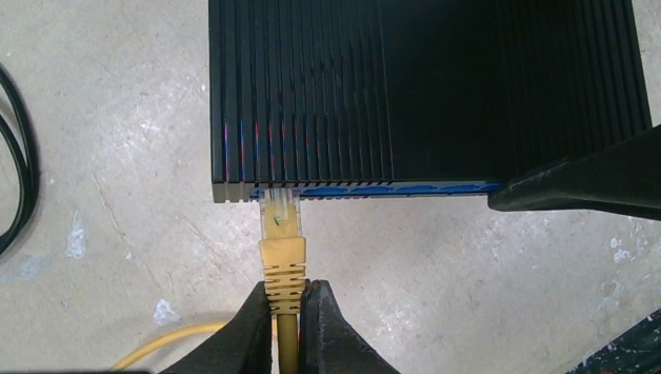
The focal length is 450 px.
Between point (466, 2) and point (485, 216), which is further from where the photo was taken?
point (485, 216)

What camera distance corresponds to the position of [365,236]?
0.261 m

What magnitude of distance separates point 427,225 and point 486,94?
0.130 m

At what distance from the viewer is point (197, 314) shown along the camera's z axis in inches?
10.68

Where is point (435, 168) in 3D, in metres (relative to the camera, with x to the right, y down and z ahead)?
(0.030, -0.005, 0.131)

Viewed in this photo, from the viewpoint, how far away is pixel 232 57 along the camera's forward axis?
0.420ft

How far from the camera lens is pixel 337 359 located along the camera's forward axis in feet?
0.278

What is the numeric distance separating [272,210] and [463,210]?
0.155m

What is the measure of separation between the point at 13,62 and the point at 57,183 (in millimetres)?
74

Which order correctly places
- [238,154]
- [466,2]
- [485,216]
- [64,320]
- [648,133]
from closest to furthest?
[648,133], [238,154], [466,2], [485,216], [64,320]

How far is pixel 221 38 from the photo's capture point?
130 millimetres

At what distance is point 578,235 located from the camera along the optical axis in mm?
254

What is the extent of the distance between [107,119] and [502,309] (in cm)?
25.5

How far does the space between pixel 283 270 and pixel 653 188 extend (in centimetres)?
8.8

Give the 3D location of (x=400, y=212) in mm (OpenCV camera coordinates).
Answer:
(40, 15, 258)

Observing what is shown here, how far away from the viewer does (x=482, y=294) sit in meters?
0.260

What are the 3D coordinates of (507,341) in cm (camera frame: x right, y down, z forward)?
(10.4, 9.1, 26.2)

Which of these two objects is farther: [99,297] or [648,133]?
[99,297]

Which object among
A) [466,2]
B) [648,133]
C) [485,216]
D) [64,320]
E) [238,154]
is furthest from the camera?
[64,320]

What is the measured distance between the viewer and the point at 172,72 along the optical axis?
25.8 cm

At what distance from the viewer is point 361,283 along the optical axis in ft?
0.865

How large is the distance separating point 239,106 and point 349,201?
141mm
